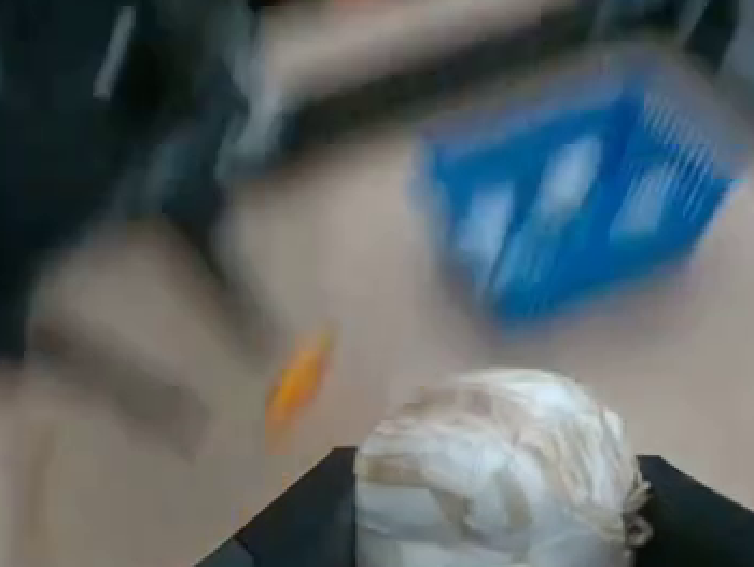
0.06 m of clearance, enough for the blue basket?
nope
